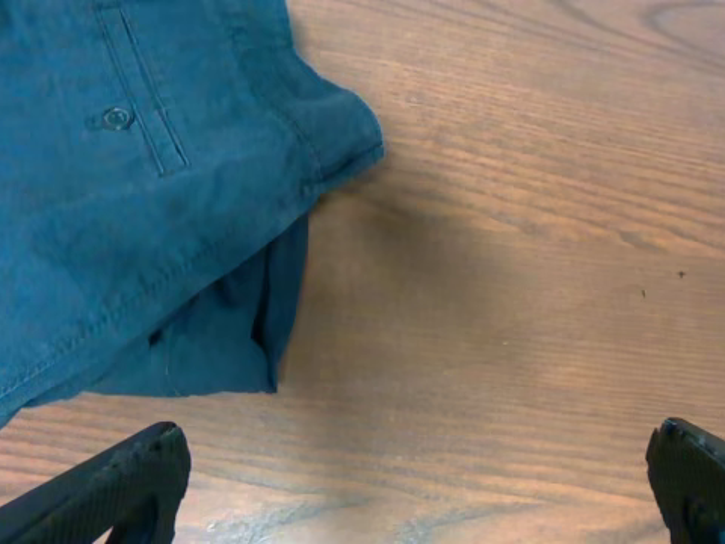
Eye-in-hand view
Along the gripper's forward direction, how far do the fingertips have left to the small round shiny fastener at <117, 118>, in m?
0.205 metres in the pointing direction.
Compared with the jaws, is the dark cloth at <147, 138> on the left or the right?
I'm going with left.
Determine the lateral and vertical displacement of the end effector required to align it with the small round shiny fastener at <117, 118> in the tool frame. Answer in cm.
Shift 16.6 centimetres to the left and 3.1 centimetres up.
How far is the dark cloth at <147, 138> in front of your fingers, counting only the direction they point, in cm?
Around 19.8 centimetres forward.
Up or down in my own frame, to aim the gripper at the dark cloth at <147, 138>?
In gripper coordinates, pointing straight at the dark cloth at <147, 138> requires the gripper to move up.
